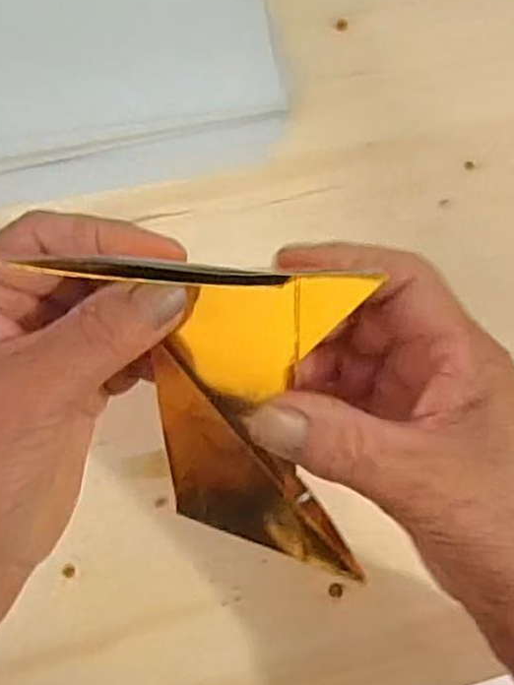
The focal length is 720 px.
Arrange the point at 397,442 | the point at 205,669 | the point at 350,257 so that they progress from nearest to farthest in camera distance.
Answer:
the point at 397,442
the point at 350,257
the point at 205,669

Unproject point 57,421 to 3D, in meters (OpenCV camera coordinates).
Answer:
(-0.057, 0.023, 0.209)

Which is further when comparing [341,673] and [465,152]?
[465,152]

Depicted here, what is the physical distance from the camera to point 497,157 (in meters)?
0.406

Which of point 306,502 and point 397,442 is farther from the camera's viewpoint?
point 306,502

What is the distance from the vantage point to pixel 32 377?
200 millimetres

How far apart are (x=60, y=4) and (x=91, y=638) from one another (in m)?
0.357

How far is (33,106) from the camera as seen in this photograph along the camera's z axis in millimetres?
419

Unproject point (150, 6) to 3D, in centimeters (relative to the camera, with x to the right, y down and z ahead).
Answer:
(-6.5, -20.4, 43.2)

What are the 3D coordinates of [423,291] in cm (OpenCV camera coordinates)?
(5.2, -1.6, 22.2)

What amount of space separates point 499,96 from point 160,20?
8.19 inches

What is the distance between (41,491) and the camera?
0.219 meters

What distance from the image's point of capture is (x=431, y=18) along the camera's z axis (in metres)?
0.431

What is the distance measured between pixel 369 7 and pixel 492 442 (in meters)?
0.329

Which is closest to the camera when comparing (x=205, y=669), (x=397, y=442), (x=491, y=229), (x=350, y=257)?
(x=397, y=442)

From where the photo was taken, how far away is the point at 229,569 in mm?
359

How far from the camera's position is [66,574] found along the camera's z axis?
359mm

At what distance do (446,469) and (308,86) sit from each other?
0.288 meters

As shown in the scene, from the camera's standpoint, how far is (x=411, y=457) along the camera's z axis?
202 mm

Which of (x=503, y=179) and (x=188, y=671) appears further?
(x=503, y=179)

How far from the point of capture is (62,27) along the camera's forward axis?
16.86 inches

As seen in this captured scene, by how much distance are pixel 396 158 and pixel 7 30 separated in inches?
9.55

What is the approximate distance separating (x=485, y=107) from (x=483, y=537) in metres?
0.295
